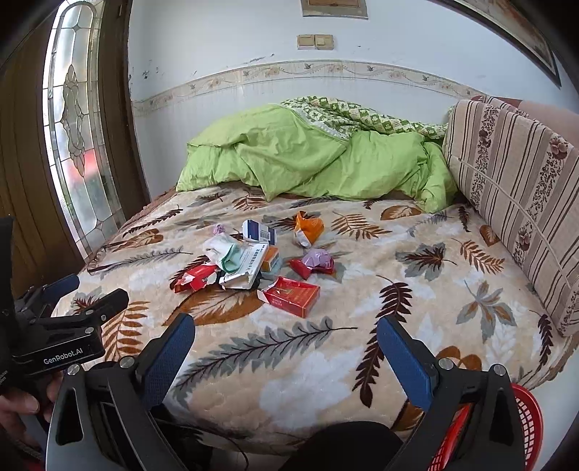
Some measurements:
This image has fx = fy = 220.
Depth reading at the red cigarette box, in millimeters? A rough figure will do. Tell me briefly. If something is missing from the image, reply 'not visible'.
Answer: Somewhere near 342 millimeters.
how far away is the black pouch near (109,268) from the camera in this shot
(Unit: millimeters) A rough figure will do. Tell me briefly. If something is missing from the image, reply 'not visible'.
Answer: not visible
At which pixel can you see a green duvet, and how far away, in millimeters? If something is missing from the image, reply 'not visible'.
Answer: (315,155), 706 millimeters
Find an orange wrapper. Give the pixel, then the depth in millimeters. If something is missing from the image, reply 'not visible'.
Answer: (307,226), 469 millimeters
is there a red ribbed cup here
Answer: no
